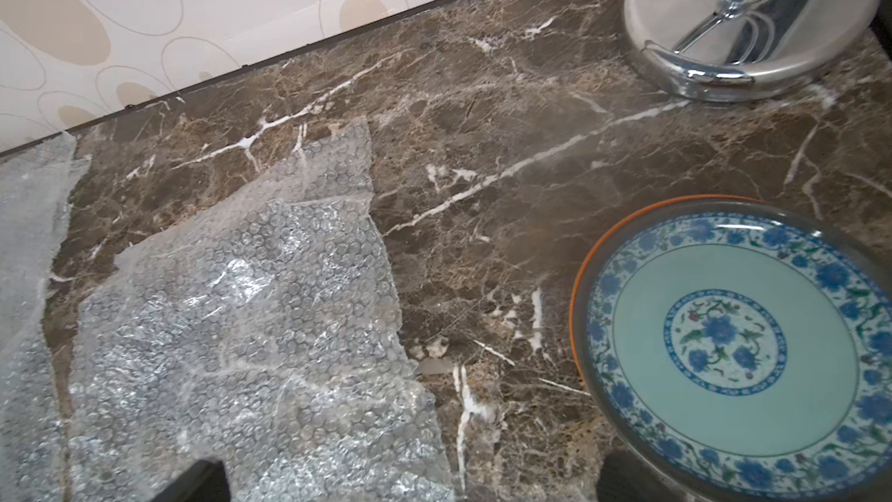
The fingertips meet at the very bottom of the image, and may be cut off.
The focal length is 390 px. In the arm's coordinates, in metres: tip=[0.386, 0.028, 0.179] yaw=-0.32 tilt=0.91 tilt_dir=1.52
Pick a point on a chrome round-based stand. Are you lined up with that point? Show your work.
Chrome round-based stand: pixel (745, 15)
Going straight down, the gripper lands at: (497, 450)
Gap right in the image ≈ 0.189 m
Gap up in the image ≈ 0.254 m
Image right, in the arm's axes = (cos(yaw), sin(yaw)) = (cos(-0.32), sin(-0.32)) = (0.949, -0.315)
Image up, in the arm's axes = (-sin(yaw), cos(yaw)) = (0.315, 0.949)
Move = gap right × image right + gap up × image up = 0.189 × (0.949, -0.315) + 0.254 × (0.315, 0.949) = (0.259, 0.182) m
Goal = tip + move = (0.386, 0.028) + (0.259, 0.182) = (0.645, 0.210) m
Distance to move = √(0.259² + 0.182²) = 0.317 m
Lined up (within 0.02 m)? 0.317 ≥ 0.02, so no
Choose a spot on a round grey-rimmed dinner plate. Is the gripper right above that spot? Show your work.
Round grey-rimmed dinner plate: pixel (745, 355)
Going straight down, the gripper lands at: (497, 450)
Gap right in the image ≈ 0.134 m
Gap up in the image ≈ 0.046 m
Image right, in the arm's axes = (cos(yaw), sin(yaw)) = (cos(-0.32), sin(-0.32)) = (0.949, -0.315)
Image up, in the arm's axes = (-sin(yaw), cos(yaw)) = (0.315, 0.949)
Move = gap right × image right + gap up × image up = 0.134 × (0.949, -0.315) + 0.046 × (0.315, 0.949) = (0.142, 0.001) m
Goal = tip + move = (0.386, 0.028) + (0.142, 0.001) = (0.528, 0.029) m
Distance to move = √(0.142² + 0.001²) = 0.142 m
Lined up (within 0.02 m)? 0.142 ≥ 0.02, so no
